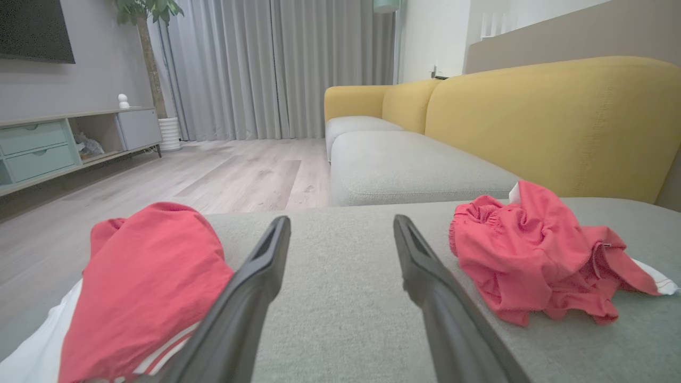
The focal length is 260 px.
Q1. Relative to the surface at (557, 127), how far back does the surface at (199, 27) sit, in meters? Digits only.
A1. 2.39

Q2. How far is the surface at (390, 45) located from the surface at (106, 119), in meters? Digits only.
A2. 3.15

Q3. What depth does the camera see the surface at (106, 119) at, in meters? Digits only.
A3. 2.04

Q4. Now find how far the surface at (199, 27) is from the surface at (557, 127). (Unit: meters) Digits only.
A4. 3.87

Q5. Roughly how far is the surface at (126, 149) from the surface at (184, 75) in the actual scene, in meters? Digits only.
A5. 1.66

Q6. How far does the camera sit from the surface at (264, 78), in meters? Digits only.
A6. 3.35

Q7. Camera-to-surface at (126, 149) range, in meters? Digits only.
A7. 2.14

